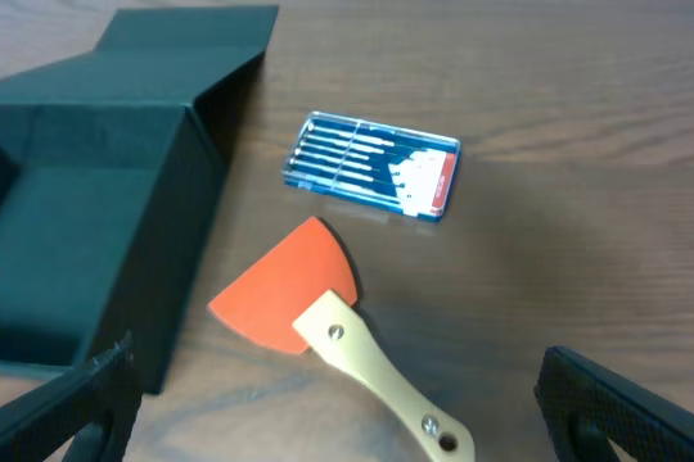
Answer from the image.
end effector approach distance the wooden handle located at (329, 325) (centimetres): 14.5
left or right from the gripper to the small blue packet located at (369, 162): right
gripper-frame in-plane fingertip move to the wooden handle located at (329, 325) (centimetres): left by 0.5, down by 9.5
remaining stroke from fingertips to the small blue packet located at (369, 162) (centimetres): 25.5
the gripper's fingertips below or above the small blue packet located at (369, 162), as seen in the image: below
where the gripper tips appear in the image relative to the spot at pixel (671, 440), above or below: above
